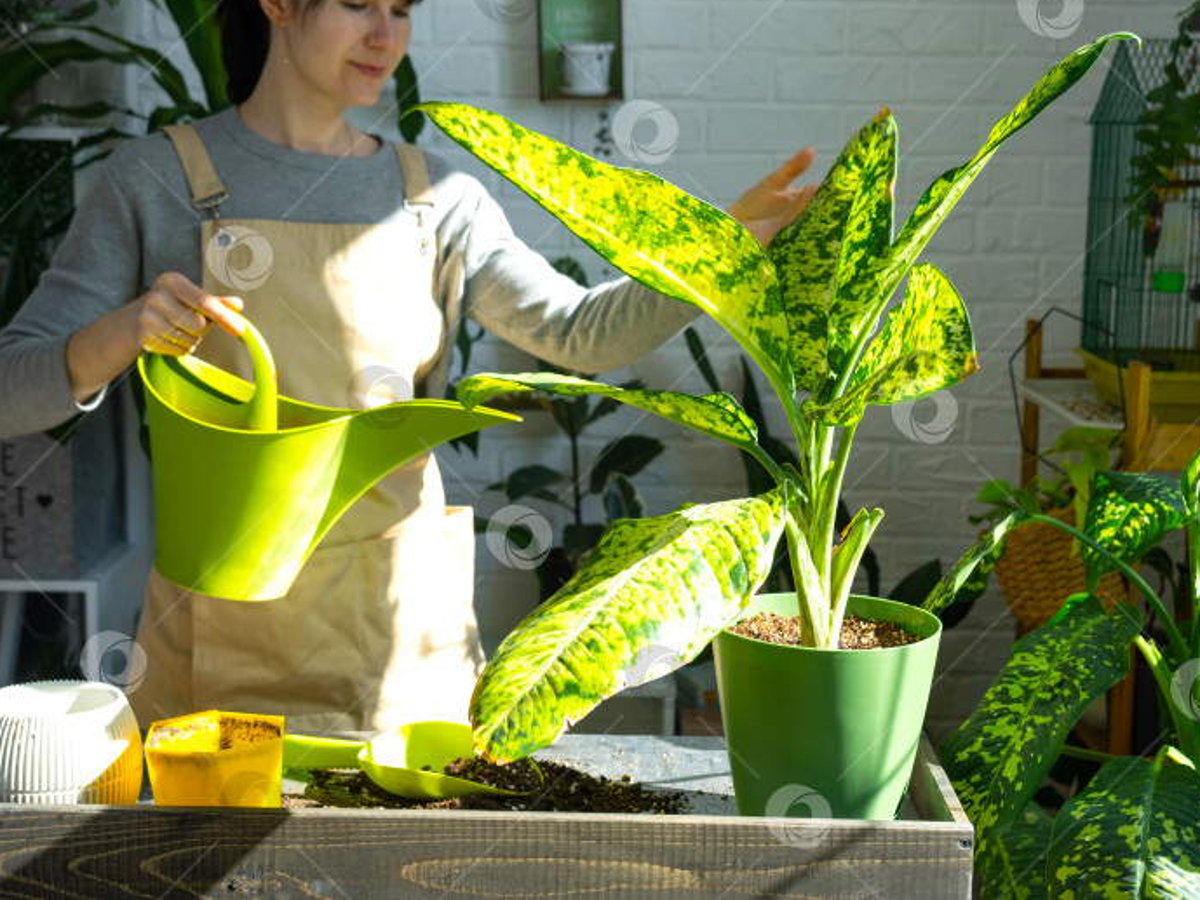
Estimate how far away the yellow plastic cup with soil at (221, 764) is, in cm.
93.0
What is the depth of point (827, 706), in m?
0.893
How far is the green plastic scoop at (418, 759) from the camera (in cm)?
102.0
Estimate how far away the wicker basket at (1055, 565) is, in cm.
206.2
